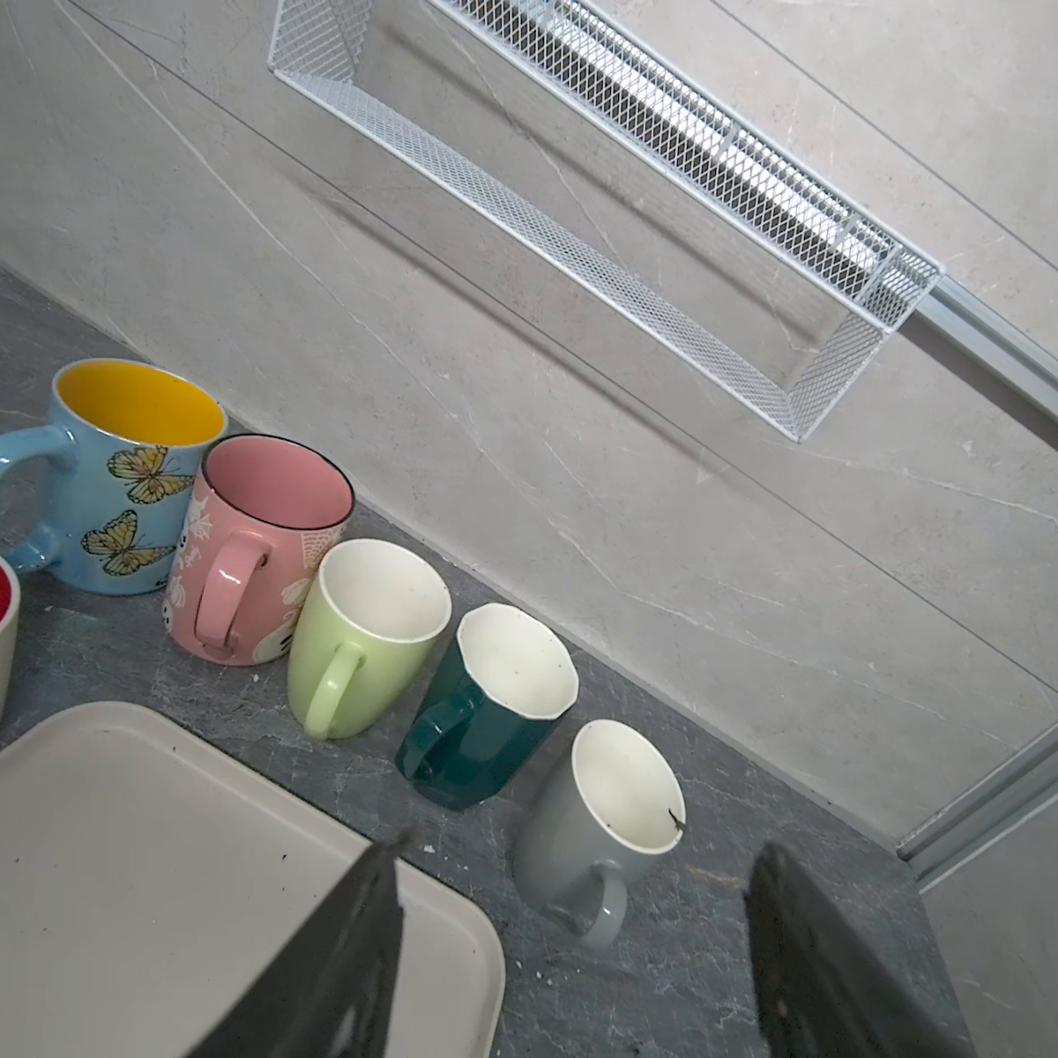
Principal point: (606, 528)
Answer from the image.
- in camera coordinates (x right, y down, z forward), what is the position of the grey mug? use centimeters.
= (-0.7, 18.7, 34.0)
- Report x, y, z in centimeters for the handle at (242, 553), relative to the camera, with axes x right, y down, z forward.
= (-17.7, 1.1, 30.8)
